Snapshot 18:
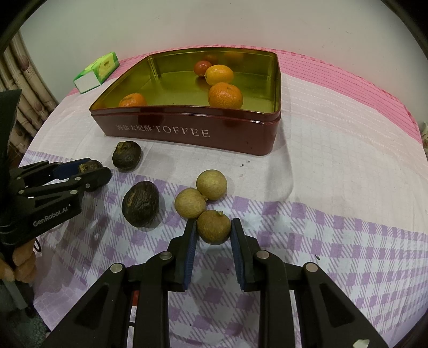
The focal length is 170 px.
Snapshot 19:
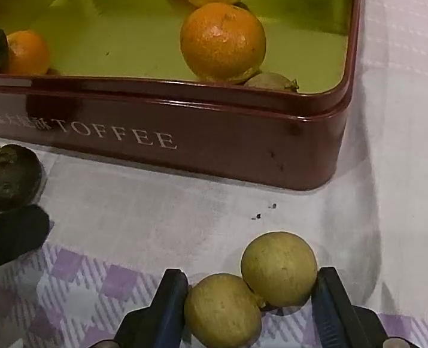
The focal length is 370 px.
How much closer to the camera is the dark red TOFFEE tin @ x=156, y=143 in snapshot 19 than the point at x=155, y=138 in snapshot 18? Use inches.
1.2 in

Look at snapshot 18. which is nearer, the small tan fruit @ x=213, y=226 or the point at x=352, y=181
the small tan fruit @ x=213, y=226

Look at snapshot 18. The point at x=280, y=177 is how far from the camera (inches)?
5.4 in

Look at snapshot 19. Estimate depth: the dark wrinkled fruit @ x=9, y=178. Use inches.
5.9 in

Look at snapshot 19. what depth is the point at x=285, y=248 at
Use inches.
4.3 in

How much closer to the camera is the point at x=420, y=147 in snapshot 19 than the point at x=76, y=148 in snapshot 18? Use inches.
2.2 in

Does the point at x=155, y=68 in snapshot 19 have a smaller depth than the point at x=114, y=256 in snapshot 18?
no

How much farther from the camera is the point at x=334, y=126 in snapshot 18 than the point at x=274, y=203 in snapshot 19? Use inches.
1.0 in

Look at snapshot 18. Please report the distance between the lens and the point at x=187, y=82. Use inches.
9.3 in

